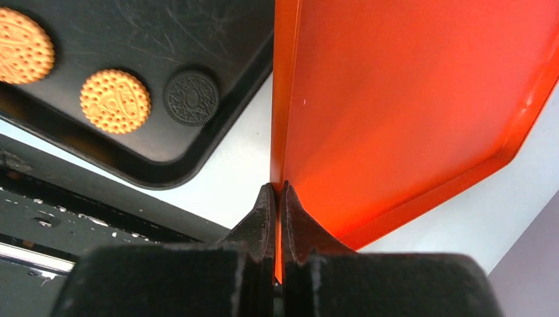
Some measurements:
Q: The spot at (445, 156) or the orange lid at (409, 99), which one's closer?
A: the orange lid at (409, 99)
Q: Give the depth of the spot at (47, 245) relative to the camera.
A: roughly 10 inches
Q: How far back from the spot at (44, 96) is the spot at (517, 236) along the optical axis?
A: roughly 9 inches
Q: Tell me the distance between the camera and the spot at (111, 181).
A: roughly 10 inches
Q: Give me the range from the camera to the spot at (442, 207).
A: roughly 15 inches
